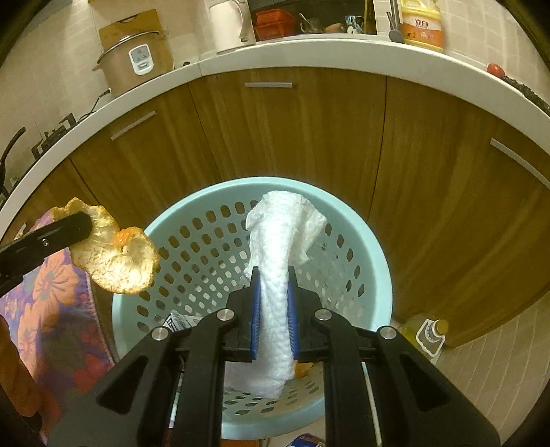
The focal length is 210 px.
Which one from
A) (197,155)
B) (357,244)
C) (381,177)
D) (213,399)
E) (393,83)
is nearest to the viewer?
(213,399)

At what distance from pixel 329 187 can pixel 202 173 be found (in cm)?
43.8

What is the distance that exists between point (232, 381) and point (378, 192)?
0.402m

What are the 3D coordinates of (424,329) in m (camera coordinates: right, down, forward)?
(0.423, 0.299, 0.430)

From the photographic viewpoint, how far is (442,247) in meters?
0.329

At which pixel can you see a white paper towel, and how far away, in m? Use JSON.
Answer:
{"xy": [278, 241], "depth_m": 0.113}

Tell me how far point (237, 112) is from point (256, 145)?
0.370ft

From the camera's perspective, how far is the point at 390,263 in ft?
1.559

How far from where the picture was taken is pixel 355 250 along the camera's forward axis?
193 millimetres

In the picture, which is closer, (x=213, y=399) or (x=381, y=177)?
(x=213, y=399)

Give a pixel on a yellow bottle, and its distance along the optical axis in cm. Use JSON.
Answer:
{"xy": [426, 334], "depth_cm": 41.3}

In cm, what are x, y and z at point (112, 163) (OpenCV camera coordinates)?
(-44.2, -16.5, 43.6)

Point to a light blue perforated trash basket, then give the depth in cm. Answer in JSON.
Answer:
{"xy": [375, 261], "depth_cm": 16.0}

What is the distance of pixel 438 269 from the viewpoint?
0.364 m

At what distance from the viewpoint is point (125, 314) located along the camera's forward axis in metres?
0.161

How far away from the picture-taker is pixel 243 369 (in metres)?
0.090

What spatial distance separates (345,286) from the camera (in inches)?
8.77

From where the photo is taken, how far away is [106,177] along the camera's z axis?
1.442 feet

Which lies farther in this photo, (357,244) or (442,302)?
(442,302)

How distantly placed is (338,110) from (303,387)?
40.8cm

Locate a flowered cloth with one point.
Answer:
[52,303]
